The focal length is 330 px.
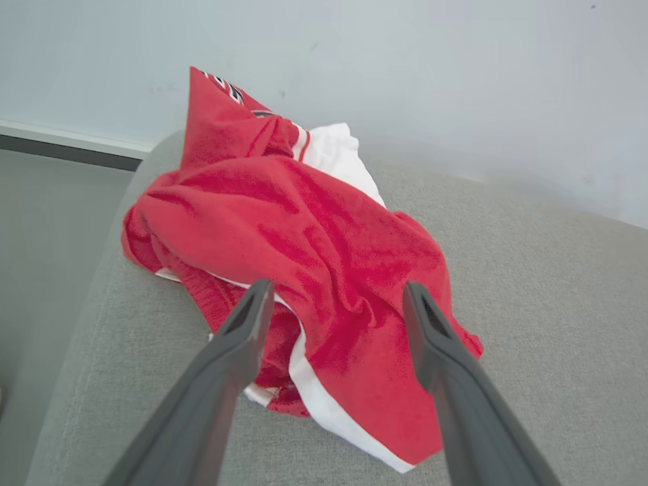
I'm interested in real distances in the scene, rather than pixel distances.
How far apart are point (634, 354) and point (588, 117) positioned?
0.451 metres

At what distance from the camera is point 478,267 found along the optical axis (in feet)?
0.977

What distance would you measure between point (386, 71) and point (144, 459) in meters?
0.566

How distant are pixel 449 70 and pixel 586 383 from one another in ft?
1.515

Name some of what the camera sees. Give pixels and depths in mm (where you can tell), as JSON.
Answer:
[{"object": "seat", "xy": [551, 303], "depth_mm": 292}, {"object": "wall", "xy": [449, 81], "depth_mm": 523}, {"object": "clothing", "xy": [316, 250]}]

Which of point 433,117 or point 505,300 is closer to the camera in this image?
point 505,300

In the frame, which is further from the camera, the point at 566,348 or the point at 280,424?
the point at 566,348

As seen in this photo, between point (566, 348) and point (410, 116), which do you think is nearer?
point (566, 348)

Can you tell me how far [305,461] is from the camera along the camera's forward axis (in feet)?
0.615

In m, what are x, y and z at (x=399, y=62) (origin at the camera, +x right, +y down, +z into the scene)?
(0.113, -0.271, 0.507)

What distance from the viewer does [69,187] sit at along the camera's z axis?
0.662 metres

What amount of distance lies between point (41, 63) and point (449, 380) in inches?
28.44

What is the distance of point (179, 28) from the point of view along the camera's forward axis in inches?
19.15

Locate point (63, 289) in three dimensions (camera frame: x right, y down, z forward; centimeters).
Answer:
(-42.9, 7.7, 54.8)

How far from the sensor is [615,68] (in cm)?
48.0

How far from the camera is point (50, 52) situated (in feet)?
1.693

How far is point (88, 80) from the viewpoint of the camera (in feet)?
1.810

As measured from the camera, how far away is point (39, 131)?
622mm
